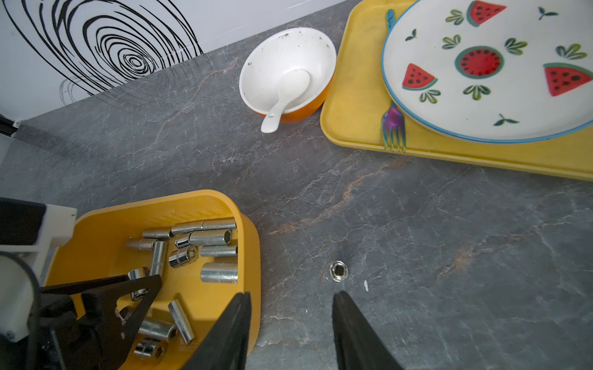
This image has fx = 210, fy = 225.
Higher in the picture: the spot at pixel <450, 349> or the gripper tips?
The gripper tips.

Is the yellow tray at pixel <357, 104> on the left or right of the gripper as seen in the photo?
Right.

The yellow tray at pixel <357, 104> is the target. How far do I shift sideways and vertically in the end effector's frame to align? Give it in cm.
8.1 centimetres to the right; 5.6 centimetres up.

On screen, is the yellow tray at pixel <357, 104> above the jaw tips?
Yes.

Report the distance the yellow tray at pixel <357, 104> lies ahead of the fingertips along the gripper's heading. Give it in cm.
21.0 centimetres.

